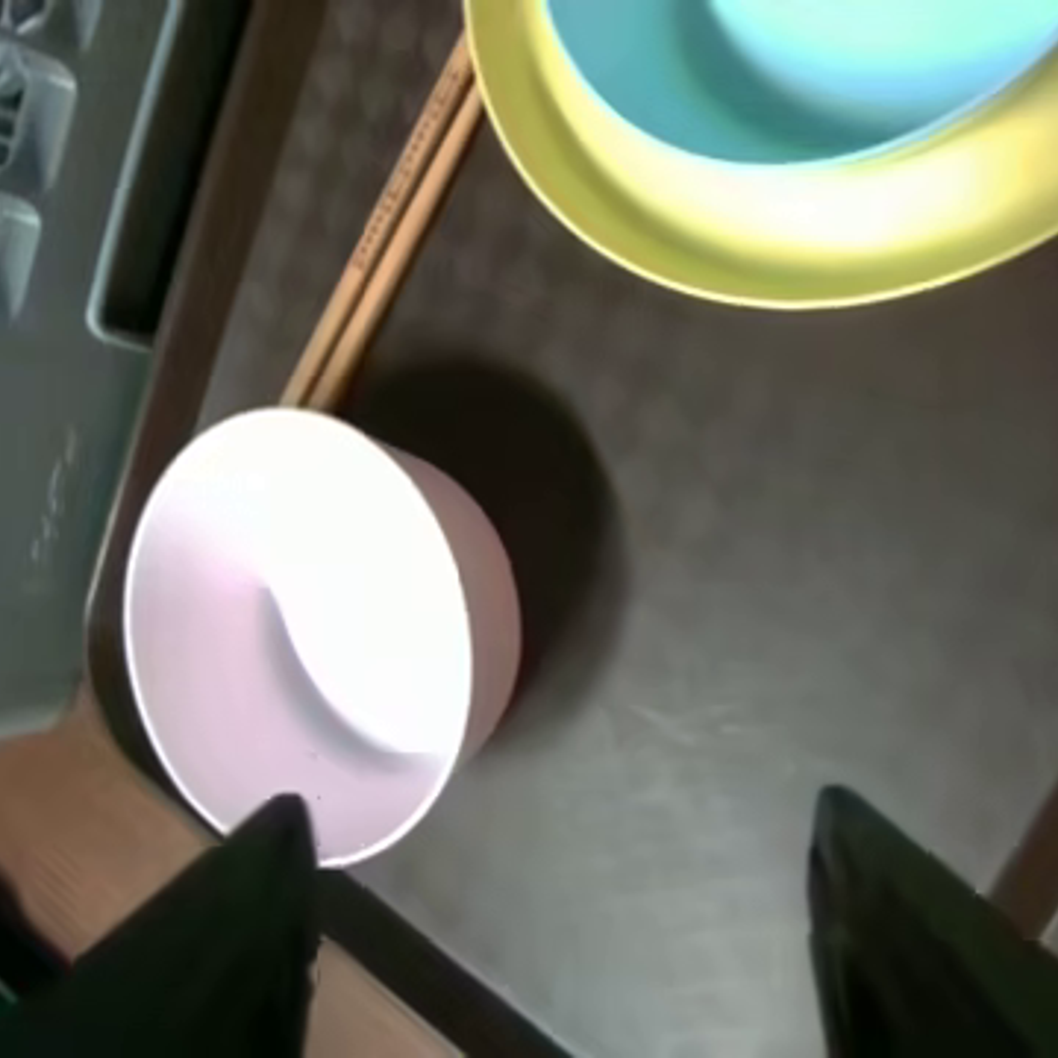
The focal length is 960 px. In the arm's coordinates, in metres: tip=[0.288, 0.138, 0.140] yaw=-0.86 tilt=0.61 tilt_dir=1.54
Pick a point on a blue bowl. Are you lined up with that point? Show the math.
Blue bowl: pixel (771, 83)
Where the gripper would land if it went straight down: (838, 655)
Offset right in the image ≈ -0.015 m
Offset up in the image ≈ 0.136 m
Image right, in the arm's axes = (cos(yaw), sin(yaw)) = (cos(-0.86), sin(-0.86)) = (0.652, -0.758)
Image up, in the arm's axes = (-sin(yaw), cos(yaw)) = (0.758, 0.652)
Move = offset right * image right + offset up * image up = -0.015 * (0.652, -0.758) + 0.136 * (0.758, 0.652) = (0.093, 0.100) m
Target = tip + move = (0.288, 0.138) + (0.093, 0.100) = (0.381, 0.238) m
Distance to move = sqrt(0.093^2 + 0.100^2) = 0.137 m
Lined up (within 0.02 m)? 0.137 >= 0.02, so no
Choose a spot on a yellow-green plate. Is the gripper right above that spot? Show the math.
Yellow-green plate: pixel (777, 236)
Where the gripper would land if it went straight down: (838, 655)
Offset right in the image ≈ -0.014 m
Offset up in the image ≈ 0.100 m
Image right, in the arm's axes = (cos(yaw), sin(yaw)) = (cos(-0.86), sin(-0.86)) = (0.652, -0.758)
Image up, in the arm's axes = (-sin(yaw), cos(yaw)) = (0.758, 0.652)
Move = offset right * image right + offset up * image up = -0.014 * (0.652, -0.758) + 0.100 * (0.758, 0.652) = (0.067, 0.076) m
Target = tip + move = (0.288, 0.138) + (0.067, 0.076) = (0.355, 0.214) m
Distance to move = sqrt(0.067^2 + 0.076^2) = 0.101 m
Lined up (within 0.02 m)? 0.101 >= 0.02, so no
